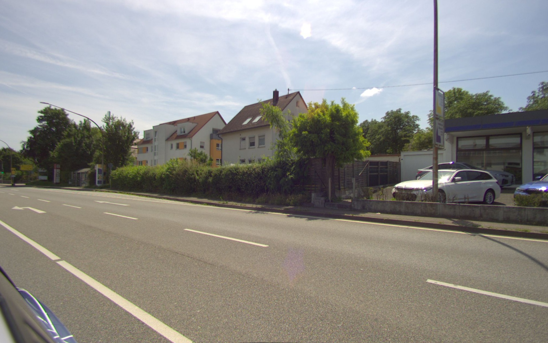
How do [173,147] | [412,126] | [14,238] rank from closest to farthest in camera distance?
[14,238], [412,126], [173,147]

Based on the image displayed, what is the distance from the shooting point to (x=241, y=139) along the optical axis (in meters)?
37.9

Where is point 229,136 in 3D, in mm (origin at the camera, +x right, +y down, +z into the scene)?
(-5631, -4606, 39646)

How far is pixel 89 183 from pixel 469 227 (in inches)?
1748

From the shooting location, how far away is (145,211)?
39.8 ft

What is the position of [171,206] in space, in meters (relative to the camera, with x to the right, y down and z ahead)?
(-4.88, 1.74, 14.19)

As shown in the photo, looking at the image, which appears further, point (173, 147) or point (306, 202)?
point (173, 147)

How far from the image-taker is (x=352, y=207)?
10545 mm

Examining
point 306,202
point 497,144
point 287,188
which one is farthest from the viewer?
point 497,144

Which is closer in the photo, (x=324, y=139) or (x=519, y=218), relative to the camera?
(x=519, y=218)

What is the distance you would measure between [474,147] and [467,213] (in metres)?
12.4

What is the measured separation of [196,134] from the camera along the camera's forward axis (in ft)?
166

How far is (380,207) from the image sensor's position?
983 cm

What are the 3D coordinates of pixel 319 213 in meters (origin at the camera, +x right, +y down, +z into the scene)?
(1.73, 1.44, 9.82)

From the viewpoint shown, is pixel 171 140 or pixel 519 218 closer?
pixel 519 218

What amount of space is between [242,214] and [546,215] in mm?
8699

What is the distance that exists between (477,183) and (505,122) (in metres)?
6.43

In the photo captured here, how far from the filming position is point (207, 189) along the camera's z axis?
17.5 metres

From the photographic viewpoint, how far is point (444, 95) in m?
9.34

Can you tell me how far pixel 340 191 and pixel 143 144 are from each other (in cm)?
5640

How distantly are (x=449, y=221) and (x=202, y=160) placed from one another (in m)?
33.3

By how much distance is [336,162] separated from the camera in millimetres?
12921

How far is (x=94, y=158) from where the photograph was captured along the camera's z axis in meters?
39.1
